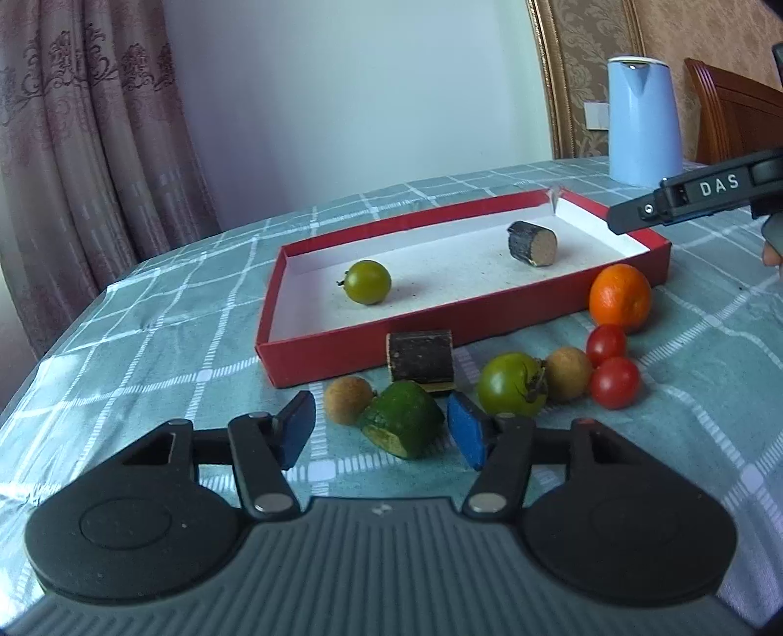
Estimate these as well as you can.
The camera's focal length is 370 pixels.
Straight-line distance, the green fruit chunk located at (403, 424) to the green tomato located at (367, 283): 15.1 centimetres.
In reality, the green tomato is 3.6 centimetres wide.
